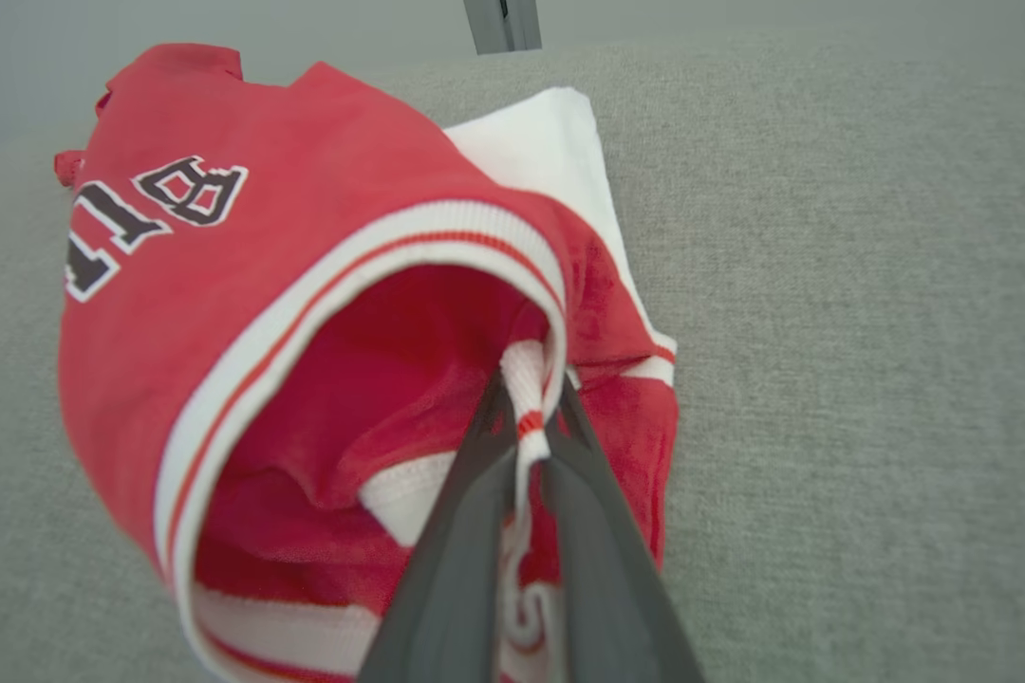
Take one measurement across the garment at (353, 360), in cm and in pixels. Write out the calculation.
Actual size ≈ 14.5 cm
Endpoints: (59, 366), (672, 355)
Size in the image = √((672 − 59)² + (366 − 355)²) = 613 px
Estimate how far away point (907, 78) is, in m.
0.174
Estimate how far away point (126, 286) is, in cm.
10.9
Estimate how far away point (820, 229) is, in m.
0.136
